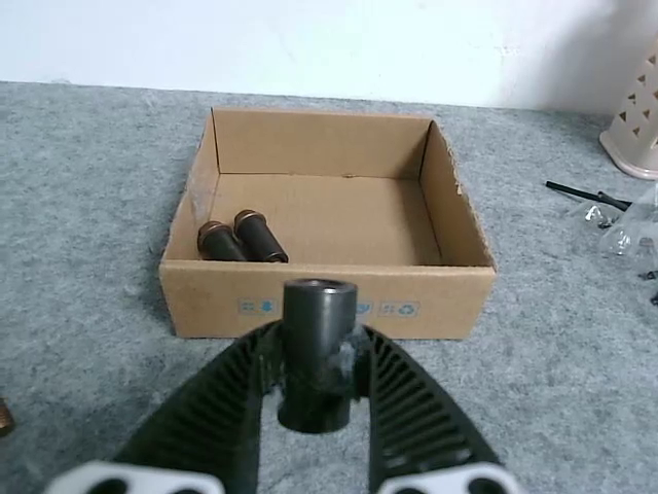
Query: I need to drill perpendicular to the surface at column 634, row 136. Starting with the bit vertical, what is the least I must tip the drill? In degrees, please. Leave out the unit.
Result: 85
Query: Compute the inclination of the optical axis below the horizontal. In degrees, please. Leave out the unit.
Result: 43
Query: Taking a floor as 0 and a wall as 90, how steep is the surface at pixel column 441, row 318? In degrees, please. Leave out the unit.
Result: 90
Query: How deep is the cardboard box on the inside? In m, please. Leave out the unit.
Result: 0.049
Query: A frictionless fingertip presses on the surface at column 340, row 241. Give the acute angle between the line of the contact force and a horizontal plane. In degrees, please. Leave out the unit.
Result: 90
